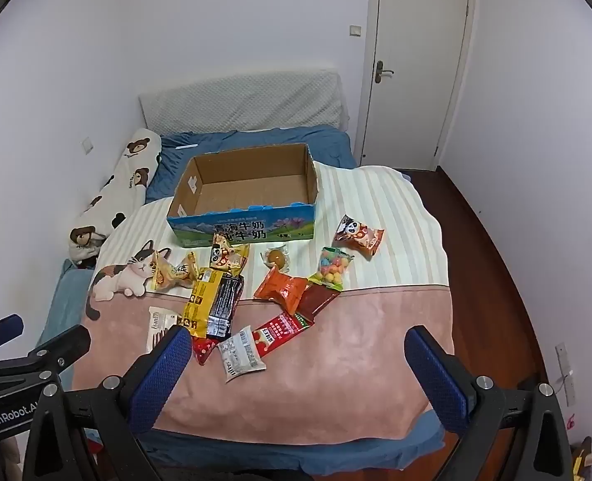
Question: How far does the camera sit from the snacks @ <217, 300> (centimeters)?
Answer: 45.4 cm

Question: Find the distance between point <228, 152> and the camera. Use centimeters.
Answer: 65.4 cm

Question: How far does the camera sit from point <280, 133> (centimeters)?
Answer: 170.7 cm

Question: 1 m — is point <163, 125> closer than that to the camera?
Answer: no

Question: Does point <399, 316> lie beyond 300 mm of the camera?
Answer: yes

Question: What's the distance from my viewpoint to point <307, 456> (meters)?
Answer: 0.456 m

